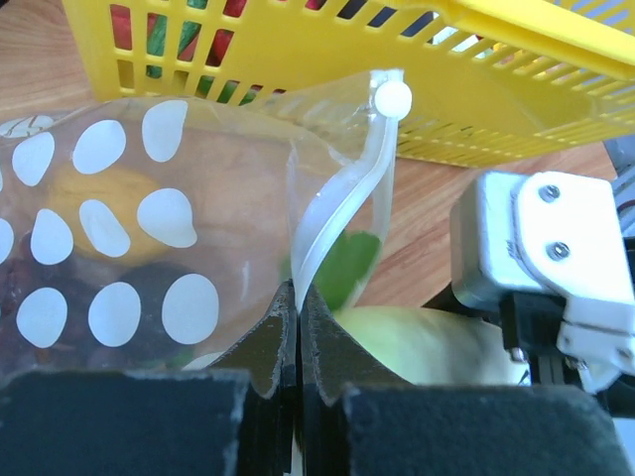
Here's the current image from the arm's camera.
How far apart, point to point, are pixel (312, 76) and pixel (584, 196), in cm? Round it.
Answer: roughly 16 cm
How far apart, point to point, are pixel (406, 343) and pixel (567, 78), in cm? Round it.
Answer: roughly 19 cm
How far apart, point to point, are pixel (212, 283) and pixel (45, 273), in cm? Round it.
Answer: roughly 9 cm
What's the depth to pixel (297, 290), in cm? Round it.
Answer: roughly 13 cm
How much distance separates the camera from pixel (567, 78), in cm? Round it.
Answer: roughly 26 cm
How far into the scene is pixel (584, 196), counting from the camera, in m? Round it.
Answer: roughly 0.13 m
